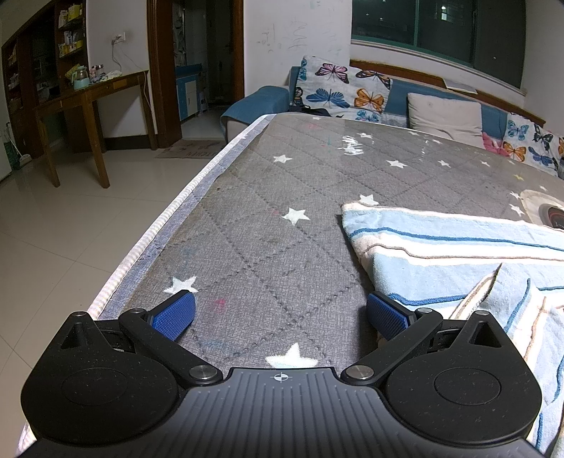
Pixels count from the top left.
1. I want to know how far point (183, 33) is from the camera.
285 centimetres
2. distance from camera to point (418, 58)?
179 centimetres
3. How far is point (251, 30) from me, looking through this camera?
155 centimetres
4. How far off is point (296, 75) from whoever took this picture?
157 centimetres
5. Give me the direct distance from point (418, 58) to point (296, 75).
125 centimetres
6. How far away from the viewer does point (115, 221) sit?
130 centimetres
7. Can you tell if point (376, 240) is more than 24 centimetres away from the camera? Write 1 for yes and 0 for no.
0
8. Where along the depth axis is point (451, 237), counting from the camera?
20 centimetres
